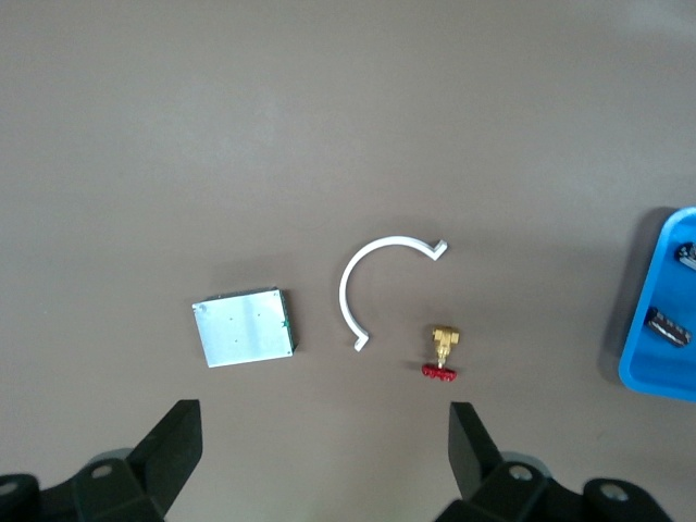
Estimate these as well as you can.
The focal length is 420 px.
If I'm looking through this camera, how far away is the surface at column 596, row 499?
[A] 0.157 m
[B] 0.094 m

[B]

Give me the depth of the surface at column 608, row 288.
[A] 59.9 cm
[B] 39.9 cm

[A]

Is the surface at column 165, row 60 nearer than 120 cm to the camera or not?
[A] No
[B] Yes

[B]

